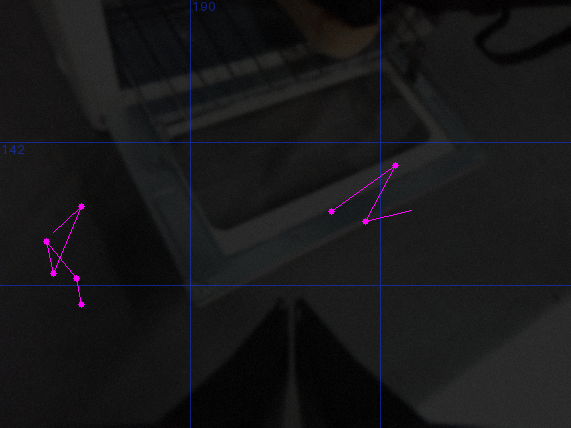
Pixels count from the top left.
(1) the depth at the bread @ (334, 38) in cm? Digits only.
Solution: 31.9
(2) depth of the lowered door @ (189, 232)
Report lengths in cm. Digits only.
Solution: 27.9
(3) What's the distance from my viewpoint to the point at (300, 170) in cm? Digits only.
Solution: 37.3
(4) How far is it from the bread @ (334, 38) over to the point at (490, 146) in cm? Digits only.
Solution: 23.0
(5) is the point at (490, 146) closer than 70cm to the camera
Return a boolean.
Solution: True
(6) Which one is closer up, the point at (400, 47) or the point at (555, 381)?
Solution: point at (555, 381)
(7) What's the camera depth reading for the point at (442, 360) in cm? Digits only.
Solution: 32.7
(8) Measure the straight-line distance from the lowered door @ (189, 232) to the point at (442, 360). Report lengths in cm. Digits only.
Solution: 22.4
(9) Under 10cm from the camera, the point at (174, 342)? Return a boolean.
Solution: False
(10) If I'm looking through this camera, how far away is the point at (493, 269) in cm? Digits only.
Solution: 37.5
